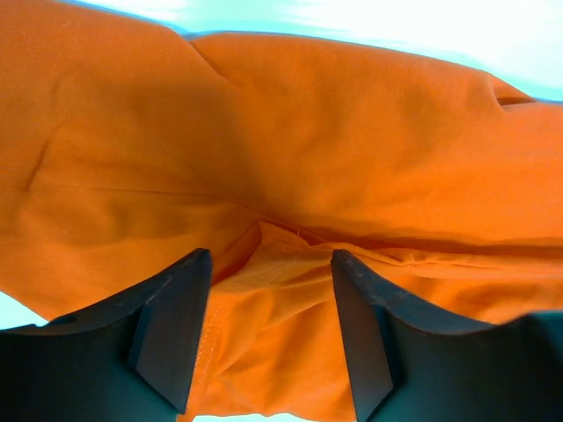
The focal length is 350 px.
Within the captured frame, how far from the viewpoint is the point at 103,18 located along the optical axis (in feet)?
0.378

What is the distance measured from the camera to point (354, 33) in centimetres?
13.0

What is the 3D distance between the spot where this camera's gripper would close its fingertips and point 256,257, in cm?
1.7

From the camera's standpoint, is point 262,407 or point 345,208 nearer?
point 345,208

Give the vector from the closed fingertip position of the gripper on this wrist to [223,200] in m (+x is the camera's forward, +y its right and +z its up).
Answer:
(0.014, -0.023, 0.024)

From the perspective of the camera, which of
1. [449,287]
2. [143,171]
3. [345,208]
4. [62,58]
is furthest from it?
[449,287]

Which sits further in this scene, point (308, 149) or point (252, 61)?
point (308, 149)

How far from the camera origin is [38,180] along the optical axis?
0.461 feet

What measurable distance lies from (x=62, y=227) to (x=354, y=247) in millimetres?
140

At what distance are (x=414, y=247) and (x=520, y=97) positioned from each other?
0.089 metres

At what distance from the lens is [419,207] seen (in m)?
0.179

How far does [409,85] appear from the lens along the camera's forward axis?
0.143 m

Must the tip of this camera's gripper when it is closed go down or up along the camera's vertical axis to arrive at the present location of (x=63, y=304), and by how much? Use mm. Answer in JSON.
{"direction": "down", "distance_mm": 27}

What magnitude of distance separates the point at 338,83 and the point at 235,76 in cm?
4.1

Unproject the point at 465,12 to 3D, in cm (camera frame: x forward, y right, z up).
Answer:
(13.0, 7.0, 7.8)

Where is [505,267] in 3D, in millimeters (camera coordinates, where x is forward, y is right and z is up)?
(212, 138, -32)

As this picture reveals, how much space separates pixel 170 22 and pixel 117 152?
5.5 cm

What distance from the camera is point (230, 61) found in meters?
0.129

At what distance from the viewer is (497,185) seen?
0.182m

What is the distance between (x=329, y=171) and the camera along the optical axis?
0.522 ft

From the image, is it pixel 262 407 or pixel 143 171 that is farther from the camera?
pixel 262 407

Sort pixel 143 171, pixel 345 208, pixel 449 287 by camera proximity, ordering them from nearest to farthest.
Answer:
pixel 143 171 < pixel 345 208 < pixel 449 287

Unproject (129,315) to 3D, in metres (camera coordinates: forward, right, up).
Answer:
(0.077, -0.035, -0.022)

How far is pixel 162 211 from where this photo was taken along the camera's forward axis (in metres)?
0.160

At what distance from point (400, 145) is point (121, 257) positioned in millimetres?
143

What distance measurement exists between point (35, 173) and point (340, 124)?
128 mm

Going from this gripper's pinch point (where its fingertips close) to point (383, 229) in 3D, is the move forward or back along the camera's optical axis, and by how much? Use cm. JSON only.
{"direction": "forward", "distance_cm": 3.4}
